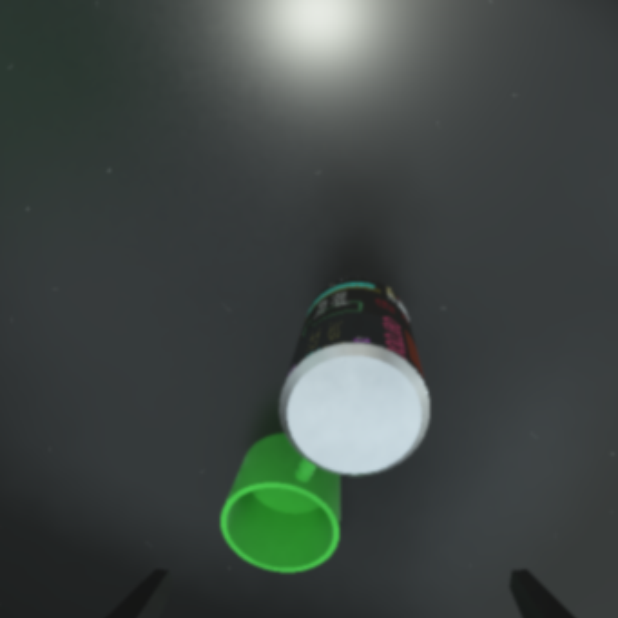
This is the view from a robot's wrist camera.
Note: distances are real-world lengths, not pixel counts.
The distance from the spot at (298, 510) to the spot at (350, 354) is 21.6 cm.
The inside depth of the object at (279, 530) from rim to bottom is 5.9 cm.
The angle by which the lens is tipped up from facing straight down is 18°.
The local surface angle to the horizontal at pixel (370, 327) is 90°.
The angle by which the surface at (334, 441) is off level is 0°.
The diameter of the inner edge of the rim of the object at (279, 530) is 7.0 cm.
